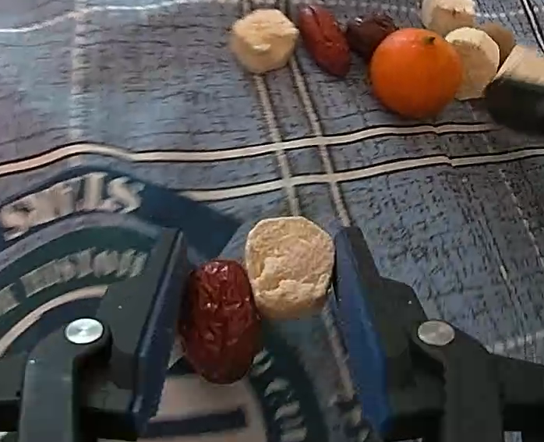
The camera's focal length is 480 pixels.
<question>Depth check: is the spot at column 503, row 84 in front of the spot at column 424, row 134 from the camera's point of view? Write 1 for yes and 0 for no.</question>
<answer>1</answer>
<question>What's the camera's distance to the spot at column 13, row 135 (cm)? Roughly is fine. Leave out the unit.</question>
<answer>15</answer>
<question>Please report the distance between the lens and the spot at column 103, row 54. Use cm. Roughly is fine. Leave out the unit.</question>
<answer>17</answer>
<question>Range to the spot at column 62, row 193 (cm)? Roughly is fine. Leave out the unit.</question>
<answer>14</answer>
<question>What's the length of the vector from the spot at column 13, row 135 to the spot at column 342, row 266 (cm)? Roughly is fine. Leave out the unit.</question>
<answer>12</answer>
